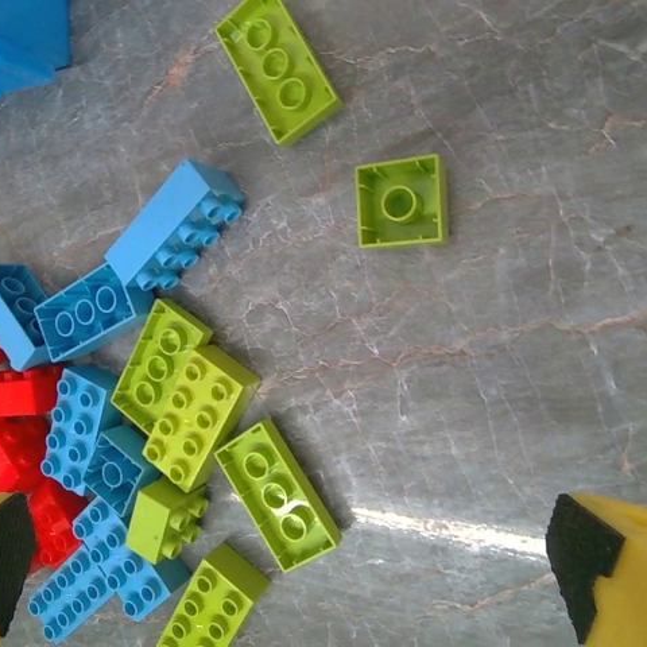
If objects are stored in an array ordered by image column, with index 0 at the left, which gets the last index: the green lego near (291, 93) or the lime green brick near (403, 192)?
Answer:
the lime green brick
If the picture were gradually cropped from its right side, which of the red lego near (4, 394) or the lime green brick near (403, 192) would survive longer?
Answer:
the red lego
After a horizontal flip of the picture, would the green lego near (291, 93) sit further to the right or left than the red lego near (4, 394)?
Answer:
left
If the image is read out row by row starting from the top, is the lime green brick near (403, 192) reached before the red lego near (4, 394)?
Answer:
yes
